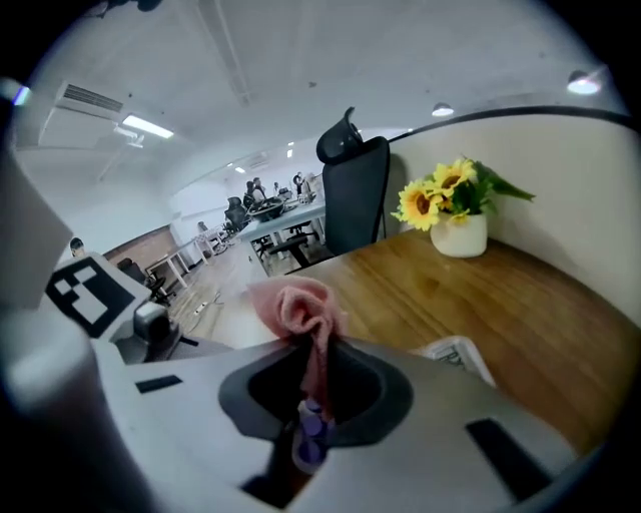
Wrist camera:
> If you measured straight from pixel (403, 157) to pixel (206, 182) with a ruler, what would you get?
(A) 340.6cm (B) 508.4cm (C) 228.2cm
B
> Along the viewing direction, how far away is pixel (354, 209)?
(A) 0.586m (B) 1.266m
A
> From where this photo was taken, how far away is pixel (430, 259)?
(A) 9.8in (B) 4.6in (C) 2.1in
A
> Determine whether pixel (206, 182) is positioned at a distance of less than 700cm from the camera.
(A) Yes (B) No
A
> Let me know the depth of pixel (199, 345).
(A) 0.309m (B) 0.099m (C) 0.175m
B
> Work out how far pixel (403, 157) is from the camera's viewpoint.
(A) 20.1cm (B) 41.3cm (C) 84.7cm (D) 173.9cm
B
